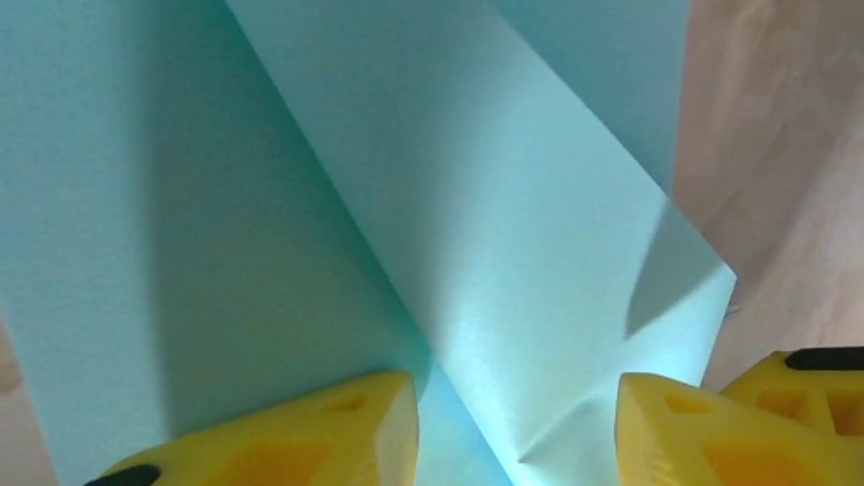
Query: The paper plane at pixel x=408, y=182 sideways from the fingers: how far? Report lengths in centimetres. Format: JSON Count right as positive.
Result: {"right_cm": -1.3}
